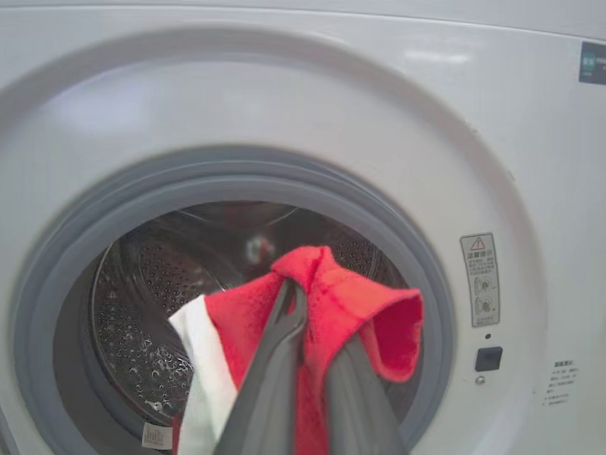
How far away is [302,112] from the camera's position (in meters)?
0.192

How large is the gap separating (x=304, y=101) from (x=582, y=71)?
182 mm

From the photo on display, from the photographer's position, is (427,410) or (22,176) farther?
(427,410)

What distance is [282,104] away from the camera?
0.621 ft

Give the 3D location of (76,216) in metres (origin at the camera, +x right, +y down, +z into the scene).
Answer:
(-0.141, -0.007, 0.190)

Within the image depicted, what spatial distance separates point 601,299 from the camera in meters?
0.241

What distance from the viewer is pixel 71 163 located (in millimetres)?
182

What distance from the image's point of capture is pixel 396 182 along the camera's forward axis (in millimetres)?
212

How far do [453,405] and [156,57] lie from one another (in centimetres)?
34.4

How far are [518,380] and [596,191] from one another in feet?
0.537

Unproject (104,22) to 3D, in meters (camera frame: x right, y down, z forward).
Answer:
(-0.105, -0.109, 0.163)

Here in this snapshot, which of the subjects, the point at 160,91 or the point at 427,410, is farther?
the point at 427,410

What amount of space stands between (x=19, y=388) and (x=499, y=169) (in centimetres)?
37.4

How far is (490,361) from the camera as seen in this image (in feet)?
0.829

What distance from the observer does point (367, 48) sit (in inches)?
7.07

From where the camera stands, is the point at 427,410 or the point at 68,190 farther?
the point at 427,410

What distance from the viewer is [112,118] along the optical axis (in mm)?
179

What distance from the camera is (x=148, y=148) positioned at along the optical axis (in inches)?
7.34

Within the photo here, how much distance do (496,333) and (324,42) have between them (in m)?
0.254

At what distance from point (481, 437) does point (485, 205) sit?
209mm

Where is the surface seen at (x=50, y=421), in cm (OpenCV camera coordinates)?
(-19.1, 14.7, 21.7)
